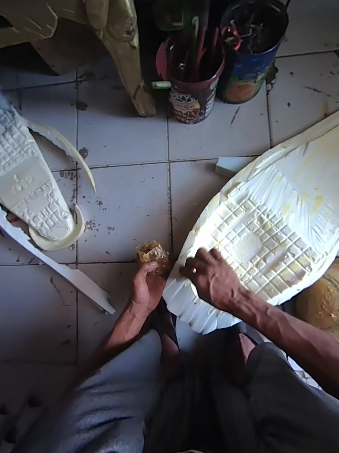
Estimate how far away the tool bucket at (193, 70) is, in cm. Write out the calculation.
Edge pixels: (189, 28), (189, 124)
True size: about 25.7 cm
Apparent size = 124 - 28 = 96 px
Focal length: about 190 px
Depth = focal length * true size / apparent size = 190 * 25.7 / 96 = 50.9 cm
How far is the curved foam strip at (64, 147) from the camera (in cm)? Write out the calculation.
Edge pixels: (22, 117), (96, 190)
True size: about 32.6 cm
Apparent size = sqrt((96 - 22)^2 + (190 - 117)^2) = 104 px
Depth = focal length * true size / apparent size = 190 * 32.6 / 104 = 59.6 cm
